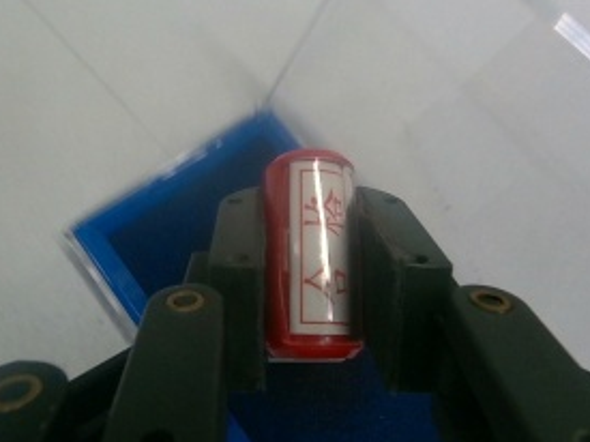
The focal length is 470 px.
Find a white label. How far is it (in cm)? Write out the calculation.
Position in the image: (320, 179)
Endpoints: (321, 161), (321, 333)
Size in the image = 333 - 161 = 172 px
True size ~ 3.3 cm
Depth = focal length * true size / size in the image = 470 * 3.3 / 172 = 9.0 cm
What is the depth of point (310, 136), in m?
0.194
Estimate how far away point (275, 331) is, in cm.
8.6
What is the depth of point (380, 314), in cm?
7.9
